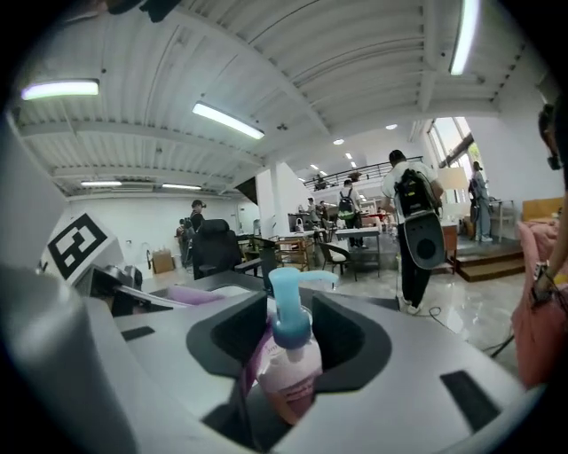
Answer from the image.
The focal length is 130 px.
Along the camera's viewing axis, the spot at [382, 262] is 2.0 m out.
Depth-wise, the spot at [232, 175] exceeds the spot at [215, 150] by 1.8 m.
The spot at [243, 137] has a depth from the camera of 2.4 m.
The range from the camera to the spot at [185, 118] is 1.5 m.
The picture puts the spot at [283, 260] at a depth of 3.0 m.
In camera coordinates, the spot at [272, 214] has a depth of 4.1 m.
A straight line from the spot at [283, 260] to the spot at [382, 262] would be 2.0 m long.
